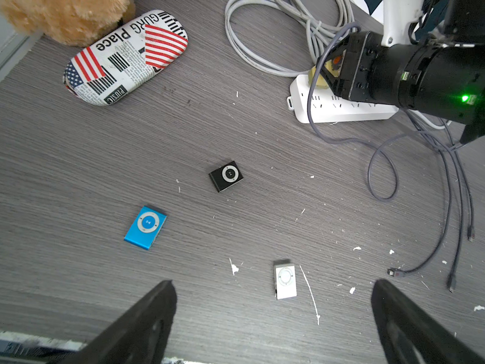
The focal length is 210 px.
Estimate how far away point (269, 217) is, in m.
0.30
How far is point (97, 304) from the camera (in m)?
0.22
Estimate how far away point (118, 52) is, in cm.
24.8
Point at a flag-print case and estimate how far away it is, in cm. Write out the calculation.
Pixel: (125, 57)
Endpoints: (73, 94), (178, 21)
Apparent span = sqrt((178 - 73)^2 + (94 - 21)^2) = 128 px
Actual span ≈ 16.1 cm
Depth = focal length * actual span / apparent span = 210 * 16.1 / 128 = 26.4 cm
